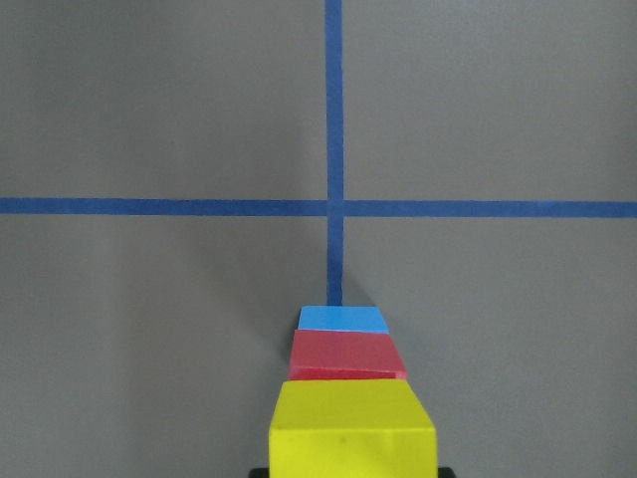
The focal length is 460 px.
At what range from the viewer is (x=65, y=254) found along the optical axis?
0.289 metres

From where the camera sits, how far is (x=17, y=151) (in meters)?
0.283

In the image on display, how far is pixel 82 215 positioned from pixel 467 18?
0.856 feet

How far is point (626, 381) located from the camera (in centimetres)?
29.4

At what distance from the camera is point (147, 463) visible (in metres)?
0.304

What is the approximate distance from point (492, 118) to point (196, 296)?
0.694 feet

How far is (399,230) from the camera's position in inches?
11.22

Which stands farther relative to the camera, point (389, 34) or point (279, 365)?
point (279, 365)

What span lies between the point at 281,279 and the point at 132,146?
0.121 metres

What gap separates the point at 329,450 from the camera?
5.28 inches

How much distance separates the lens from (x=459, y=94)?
0.275 meters

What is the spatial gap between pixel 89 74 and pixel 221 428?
23.6 cm

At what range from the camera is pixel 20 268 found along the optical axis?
29.1 cm

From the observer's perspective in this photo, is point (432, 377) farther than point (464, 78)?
Yes

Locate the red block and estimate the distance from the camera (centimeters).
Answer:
[346,355], 21.1 centimeters

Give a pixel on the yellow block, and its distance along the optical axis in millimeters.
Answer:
(352, 431), 134 millimeters

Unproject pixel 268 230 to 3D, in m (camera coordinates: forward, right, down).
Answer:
(0.286, -0.031, -0.006)

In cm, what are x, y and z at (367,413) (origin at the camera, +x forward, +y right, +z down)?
(14.3, 1.5, 5.3)
